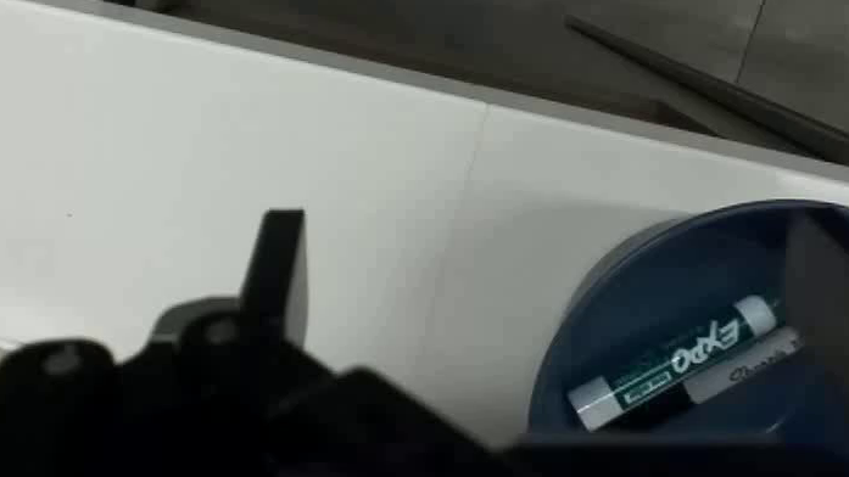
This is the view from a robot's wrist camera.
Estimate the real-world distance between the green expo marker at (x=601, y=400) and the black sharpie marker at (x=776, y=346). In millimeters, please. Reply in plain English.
Best guess: 77 mm.

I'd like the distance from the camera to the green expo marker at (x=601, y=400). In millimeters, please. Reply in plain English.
Its depth is about 383 mm.

